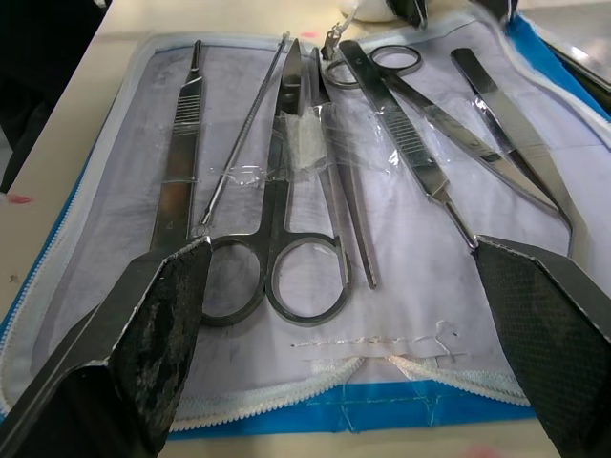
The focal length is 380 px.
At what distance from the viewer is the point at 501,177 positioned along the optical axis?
0.116 m

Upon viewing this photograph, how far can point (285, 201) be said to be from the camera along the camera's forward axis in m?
0.113

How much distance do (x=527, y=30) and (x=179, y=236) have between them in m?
0.175

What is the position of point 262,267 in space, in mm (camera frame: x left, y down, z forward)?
(12, 11, 100)

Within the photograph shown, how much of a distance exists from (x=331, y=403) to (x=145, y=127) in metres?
0.111

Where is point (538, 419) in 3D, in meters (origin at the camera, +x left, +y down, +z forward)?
(-0.046, 0.038, 0.073)

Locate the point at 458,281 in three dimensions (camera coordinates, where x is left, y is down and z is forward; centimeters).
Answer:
(-3.9, 1.4, 9.6)

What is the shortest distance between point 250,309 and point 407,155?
6.9 centimetres

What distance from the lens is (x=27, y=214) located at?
106 millimetres

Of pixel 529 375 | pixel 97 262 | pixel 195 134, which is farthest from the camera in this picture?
pixel 195 134

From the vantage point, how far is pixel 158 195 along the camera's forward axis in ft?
0.383

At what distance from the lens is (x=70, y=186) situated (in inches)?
4.48

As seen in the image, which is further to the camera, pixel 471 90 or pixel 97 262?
pixel 471 90

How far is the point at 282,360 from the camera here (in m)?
0.087

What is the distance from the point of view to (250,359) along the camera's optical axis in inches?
3.43

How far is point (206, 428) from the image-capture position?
76 mm

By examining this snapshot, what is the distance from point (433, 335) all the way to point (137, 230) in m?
0.084

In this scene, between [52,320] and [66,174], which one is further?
[66,174]

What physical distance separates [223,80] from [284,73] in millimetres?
25

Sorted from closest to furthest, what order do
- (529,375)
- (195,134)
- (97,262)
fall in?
(529,375) < (97,262) < (195,134)

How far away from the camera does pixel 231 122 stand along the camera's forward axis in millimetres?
135

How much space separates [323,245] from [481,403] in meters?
0.053

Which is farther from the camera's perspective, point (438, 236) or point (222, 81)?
point (222, 81)
